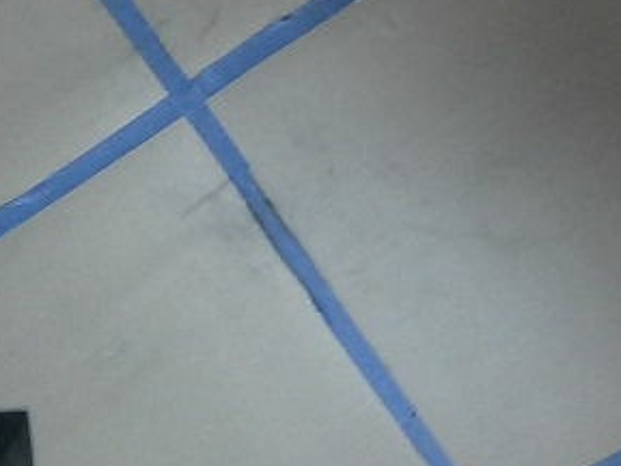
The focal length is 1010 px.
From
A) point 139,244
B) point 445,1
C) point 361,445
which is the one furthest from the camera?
point 361,445

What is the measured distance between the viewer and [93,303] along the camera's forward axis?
42.4cm

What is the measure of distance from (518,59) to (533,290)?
0.10 meters

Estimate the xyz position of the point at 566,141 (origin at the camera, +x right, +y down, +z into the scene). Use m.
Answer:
(0.101, -0.036, 0.402)

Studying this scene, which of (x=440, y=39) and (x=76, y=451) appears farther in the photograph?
(x=76, y=451)

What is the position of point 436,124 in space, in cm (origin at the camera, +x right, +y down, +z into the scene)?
(5.0, -4.3, 39.9)

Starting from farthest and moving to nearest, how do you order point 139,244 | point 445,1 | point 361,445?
point 361,445
point 139,244
point 445,1

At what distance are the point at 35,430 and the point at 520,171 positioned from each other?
0.774 ft

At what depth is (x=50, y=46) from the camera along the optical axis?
15.29 inches

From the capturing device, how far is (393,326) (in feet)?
1.40

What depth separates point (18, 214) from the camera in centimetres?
41.1

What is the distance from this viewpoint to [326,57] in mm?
390

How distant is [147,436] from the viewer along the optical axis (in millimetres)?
445

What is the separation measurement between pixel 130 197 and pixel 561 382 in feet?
0.65

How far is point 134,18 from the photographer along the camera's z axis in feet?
1.26

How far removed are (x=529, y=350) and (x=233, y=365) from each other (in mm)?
125

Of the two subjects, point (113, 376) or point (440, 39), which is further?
point (113, 376)

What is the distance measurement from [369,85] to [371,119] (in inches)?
0.55

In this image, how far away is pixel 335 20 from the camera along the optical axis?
38.6 cm

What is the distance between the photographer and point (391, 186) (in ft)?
1.34

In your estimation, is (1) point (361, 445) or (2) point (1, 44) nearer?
(2) point (1, 44)

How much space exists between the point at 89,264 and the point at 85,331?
1.20 inches

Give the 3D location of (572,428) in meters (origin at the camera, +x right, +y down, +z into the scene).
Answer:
(0.112, 0.083, 0.444)
